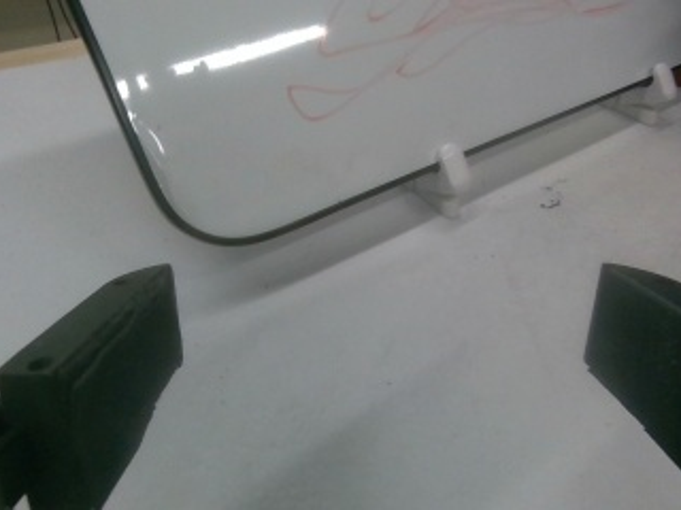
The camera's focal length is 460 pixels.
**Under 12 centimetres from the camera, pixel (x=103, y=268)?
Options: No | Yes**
No

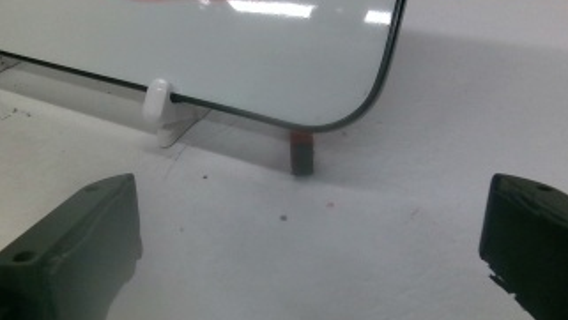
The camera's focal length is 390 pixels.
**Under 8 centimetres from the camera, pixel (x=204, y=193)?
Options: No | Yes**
No

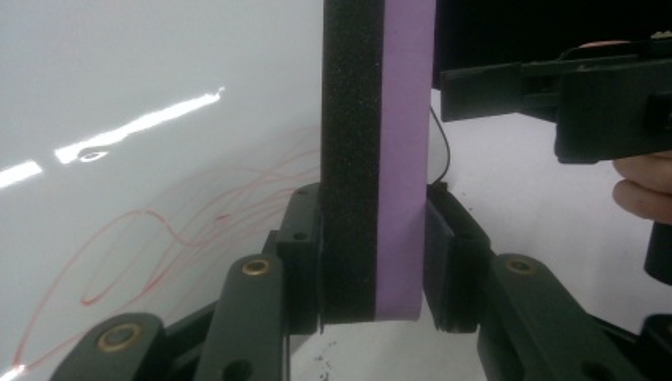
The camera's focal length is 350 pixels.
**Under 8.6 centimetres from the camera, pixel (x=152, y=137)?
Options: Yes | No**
No

